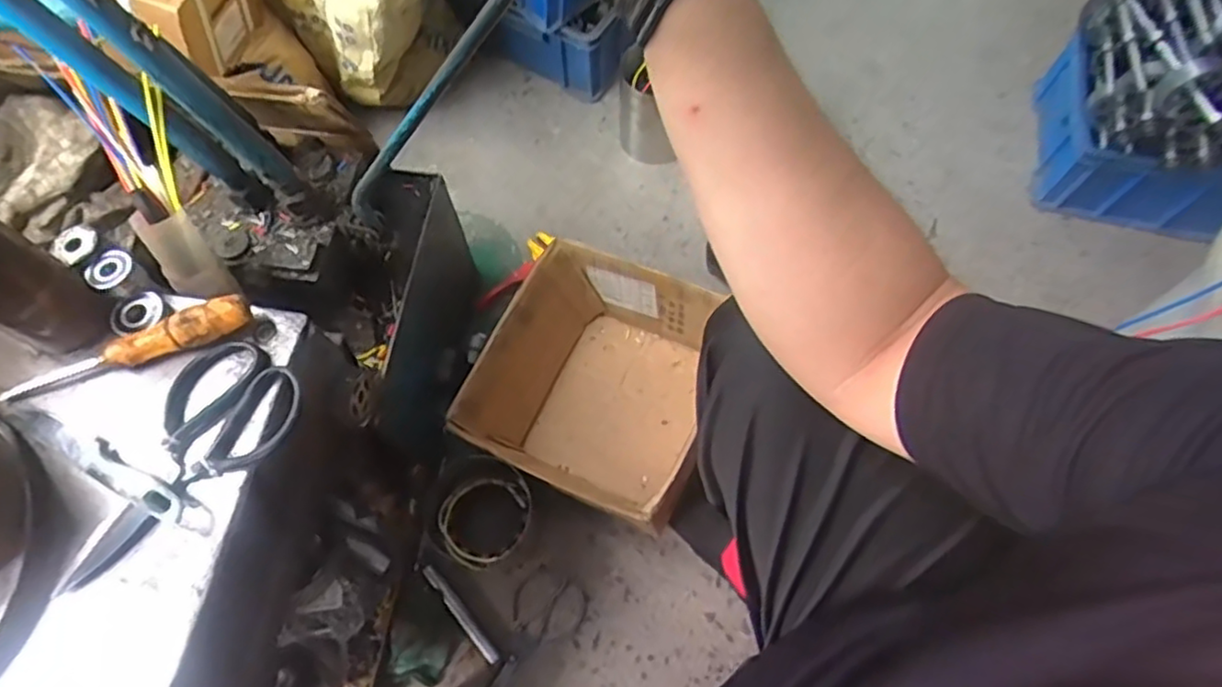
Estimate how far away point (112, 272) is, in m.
0.530
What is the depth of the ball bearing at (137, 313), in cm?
53.5
